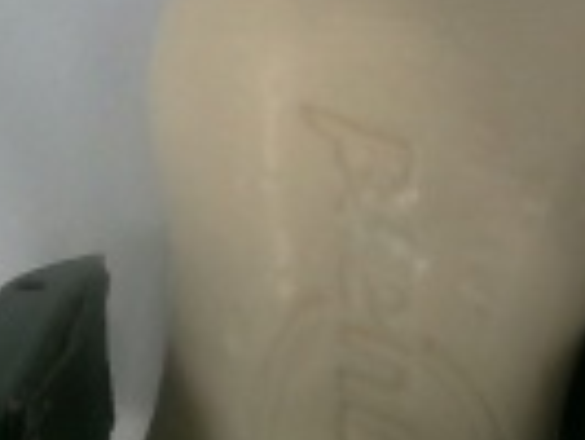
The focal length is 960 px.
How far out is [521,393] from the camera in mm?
74

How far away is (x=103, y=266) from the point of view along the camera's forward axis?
0.111 metres

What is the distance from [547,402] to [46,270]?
0.060m

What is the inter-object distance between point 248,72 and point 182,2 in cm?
1.4

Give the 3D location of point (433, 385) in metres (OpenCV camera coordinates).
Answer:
(0.010, 0.012, 0.072)

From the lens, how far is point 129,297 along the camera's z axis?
114 millimetres

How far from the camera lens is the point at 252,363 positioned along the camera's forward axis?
73 mm

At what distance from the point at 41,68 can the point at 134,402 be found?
0.136ft

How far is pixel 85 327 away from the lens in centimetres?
8.4

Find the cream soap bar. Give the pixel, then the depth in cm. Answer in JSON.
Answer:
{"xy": [393, 402], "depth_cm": 7.2}

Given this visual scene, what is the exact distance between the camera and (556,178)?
72 mm

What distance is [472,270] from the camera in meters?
0.071

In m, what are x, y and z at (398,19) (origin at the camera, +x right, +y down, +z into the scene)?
(0.008, -0.015, 0.072)

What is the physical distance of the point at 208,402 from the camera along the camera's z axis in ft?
0.244
